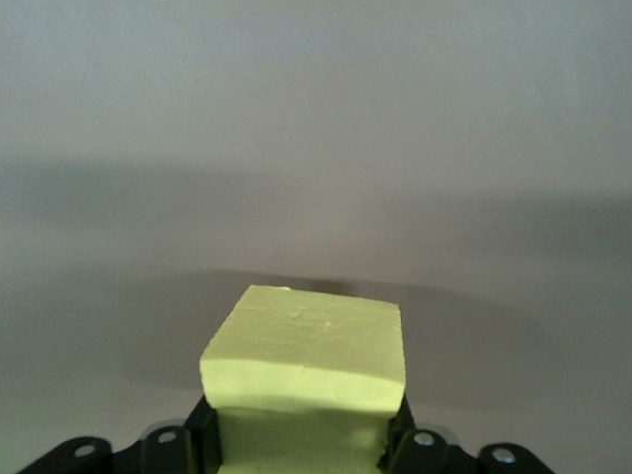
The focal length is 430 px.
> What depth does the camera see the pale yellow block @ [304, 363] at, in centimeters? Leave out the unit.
12.8
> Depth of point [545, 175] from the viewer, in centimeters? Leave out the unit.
19.8
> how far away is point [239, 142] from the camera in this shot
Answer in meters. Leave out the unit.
0.205
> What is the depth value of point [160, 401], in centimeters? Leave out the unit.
24.9
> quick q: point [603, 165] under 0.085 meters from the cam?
No.
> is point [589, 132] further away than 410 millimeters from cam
No.
